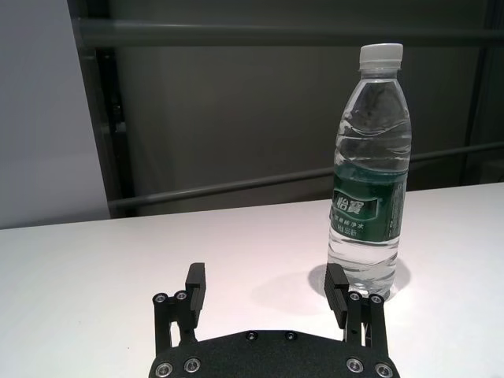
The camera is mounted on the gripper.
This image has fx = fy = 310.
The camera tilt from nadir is 72 degrees.
